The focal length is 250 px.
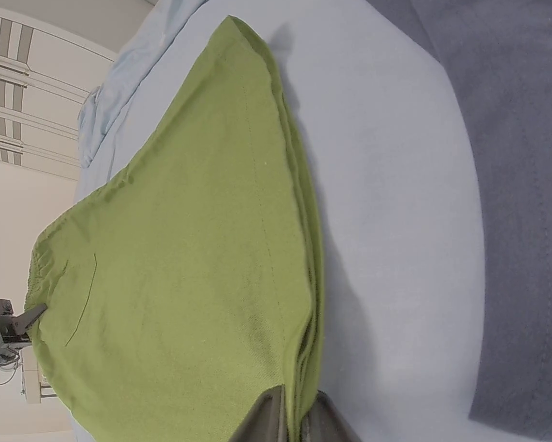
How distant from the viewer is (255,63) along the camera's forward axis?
0.137m

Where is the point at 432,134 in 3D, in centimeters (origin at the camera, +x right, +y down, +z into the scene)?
(5.3, -3.1, 7.6)

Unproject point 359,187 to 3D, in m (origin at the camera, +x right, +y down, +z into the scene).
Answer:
(0.030, -0.013, 0.089)

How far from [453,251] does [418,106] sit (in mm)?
55

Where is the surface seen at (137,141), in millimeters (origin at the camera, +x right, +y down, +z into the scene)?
(-197, -118, 331)

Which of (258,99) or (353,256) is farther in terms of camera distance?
(258,99)

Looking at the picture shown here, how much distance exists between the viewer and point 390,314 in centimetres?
6.9

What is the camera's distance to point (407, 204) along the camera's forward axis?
7.6 centimetres

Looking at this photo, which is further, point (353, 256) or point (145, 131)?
point (145, 131)

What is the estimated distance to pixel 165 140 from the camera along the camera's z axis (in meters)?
0.194

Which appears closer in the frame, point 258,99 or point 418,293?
point 418,293

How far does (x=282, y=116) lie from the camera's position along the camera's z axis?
4.60 inches

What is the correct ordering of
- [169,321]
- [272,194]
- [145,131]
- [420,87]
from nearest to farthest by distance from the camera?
[420,87], [272,194], [169,321], [145,131]

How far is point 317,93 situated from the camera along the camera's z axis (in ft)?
0.383

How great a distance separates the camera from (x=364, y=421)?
6.2 cm

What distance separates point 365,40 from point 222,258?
127mm

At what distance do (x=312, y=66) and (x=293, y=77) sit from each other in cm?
1.2

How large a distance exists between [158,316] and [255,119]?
129mm

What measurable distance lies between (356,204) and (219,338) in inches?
3.22

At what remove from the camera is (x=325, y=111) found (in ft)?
0.362

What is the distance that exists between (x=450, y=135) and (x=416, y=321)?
0.062 meters

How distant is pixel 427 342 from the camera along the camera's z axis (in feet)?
0.193

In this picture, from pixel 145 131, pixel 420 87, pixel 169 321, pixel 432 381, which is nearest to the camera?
pixel 432 381
